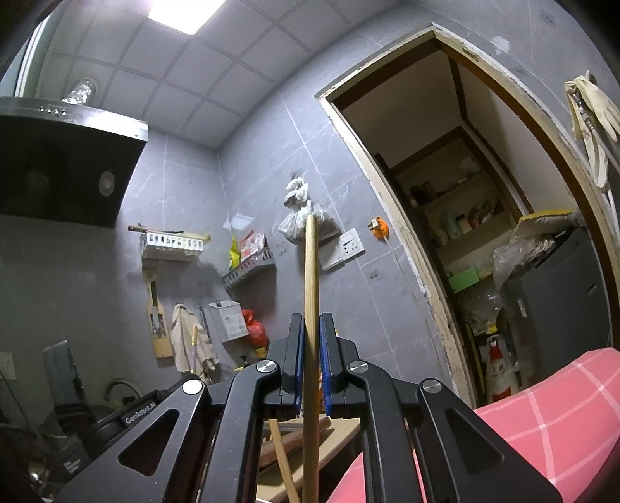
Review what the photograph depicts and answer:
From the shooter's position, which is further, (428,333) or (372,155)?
(372,155)

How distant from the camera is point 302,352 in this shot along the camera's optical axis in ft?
0.29

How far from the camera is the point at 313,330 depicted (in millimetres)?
106

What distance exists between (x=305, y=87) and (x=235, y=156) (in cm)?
58.9

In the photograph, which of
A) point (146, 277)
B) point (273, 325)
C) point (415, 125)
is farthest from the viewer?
point (415, 125)

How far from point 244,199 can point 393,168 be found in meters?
1.46

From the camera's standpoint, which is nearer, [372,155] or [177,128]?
[372,155]

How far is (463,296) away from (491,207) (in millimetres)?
779

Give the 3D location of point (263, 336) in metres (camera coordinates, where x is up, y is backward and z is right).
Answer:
(-0.335, -0.973, -0.189)

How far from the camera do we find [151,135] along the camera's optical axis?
3.425ft

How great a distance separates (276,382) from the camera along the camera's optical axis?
0.07m

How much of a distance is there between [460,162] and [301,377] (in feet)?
7.37

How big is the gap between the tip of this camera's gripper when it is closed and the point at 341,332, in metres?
0.72

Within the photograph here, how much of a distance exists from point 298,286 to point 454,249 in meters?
1.48

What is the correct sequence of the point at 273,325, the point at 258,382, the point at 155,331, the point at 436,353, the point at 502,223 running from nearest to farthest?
1. the point at 258,382
2. the point at 436,353
3. the point at 155,331
4. the point at 273,325
5. the point at 502,223

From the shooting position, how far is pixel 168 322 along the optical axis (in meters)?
0.75

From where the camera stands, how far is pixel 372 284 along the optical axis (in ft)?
2.47

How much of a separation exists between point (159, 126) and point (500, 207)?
2.54 meters

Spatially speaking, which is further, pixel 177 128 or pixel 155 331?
pixel 177 128

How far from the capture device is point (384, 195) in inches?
29.81

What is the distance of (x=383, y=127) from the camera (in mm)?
1611

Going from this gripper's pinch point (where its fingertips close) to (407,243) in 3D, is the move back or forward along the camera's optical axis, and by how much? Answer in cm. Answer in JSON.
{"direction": "forward", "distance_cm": 57.5}

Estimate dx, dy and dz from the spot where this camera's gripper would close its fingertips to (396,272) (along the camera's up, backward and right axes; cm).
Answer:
(-0.8, -58.3, 27.9)

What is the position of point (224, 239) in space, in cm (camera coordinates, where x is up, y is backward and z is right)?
(9.7, -117.9, -42.8)

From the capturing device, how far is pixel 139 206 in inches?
33.45

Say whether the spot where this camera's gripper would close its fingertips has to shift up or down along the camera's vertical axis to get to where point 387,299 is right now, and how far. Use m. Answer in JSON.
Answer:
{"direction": "down", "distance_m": 0.094}

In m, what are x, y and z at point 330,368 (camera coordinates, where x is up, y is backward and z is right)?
(-0.039, -0.077, 0.008)
